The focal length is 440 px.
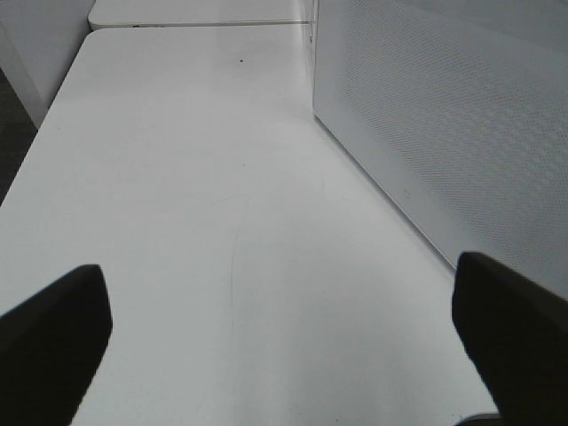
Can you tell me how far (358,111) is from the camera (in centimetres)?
44.4

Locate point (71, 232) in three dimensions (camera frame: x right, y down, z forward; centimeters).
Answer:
(-21.1, 3.9, 44.2)

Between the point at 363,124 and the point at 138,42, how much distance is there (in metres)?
0.408

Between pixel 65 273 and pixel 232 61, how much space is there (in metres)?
0.368

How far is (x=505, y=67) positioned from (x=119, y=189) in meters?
0.383

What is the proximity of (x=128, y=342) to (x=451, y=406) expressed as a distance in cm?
26.1

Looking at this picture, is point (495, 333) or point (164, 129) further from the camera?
point (164, 129)

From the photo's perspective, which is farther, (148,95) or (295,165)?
(148,95)

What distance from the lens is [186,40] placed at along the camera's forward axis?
670 mm

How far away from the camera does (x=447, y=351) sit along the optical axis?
1.178 ft

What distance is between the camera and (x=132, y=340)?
369 millimetres

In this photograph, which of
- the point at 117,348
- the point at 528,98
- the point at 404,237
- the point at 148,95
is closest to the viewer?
the point at 528,98

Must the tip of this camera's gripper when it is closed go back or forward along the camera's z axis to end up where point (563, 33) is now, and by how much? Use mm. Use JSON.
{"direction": "forward", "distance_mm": 113}

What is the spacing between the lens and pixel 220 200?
0.466 metres

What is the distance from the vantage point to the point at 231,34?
67.9 cm

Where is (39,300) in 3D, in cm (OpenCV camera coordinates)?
(-5.3, 2.3, 9.7)

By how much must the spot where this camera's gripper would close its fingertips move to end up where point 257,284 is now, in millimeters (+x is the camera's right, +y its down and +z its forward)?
(-22, 51, 280)

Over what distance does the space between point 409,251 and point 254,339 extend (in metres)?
0.168

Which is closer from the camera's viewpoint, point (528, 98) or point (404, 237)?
point (528, 98)

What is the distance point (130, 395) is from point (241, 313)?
105 millimetres

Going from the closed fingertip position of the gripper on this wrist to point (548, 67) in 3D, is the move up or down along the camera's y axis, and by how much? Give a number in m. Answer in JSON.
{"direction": "up", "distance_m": 0.103}

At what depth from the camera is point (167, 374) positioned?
351mm

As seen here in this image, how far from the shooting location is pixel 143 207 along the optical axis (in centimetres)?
46.1

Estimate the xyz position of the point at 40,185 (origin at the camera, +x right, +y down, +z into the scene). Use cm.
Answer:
(-26.5, -0.8, 48.3)

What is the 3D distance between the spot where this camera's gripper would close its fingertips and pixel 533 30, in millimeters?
226

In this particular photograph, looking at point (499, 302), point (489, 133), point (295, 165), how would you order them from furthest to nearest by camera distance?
point (295, 165)
point (489, 133)
point (499, 302)

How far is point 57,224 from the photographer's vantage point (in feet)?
1.475
